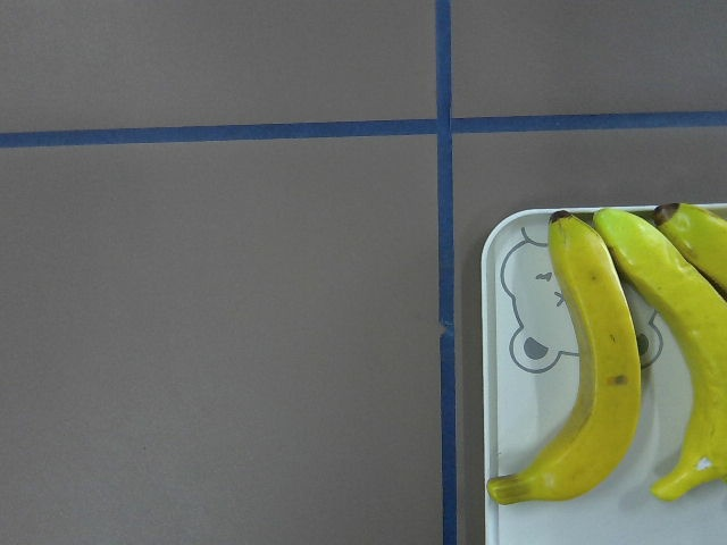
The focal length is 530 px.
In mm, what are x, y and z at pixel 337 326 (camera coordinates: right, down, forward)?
(-18, 35, 363)

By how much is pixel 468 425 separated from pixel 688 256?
17.7 cm

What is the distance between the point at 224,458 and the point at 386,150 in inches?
9.51

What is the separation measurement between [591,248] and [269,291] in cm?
20.8

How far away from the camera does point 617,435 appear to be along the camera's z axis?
0.33 m

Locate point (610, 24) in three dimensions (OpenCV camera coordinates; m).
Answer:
(0.160, -0.163, 0.342)

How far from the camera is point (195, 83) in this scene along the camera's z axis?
352mm

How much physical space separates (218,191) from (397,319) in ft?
0.49

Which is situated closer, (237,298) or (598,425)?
(598,425)

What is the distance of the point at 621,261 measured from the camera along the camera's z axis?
32.8 centimetres

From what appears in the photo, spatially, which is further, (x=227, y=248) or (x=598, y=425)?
(x=227, y=248)

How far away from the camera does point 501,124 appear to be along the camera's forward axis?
1.145 feet

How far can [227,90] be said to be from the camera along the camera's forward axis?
35.2cm

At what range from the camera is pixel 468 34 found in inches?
13.57

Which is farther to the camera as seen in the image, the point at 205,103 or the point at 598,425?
the point at 205,103

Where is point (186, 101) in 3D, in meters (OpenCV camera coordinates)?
(-0.118, -0.116, 0.354)

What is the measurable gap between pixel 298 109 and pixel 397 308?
5.86 inches

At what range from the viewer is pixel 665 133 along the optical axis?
0.35 m

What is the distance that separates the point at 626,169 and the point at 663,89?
5.7 cm

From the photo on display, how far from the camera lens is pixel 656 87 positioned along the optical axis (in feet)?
1.13

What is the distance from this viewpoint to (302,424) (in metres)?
0.37
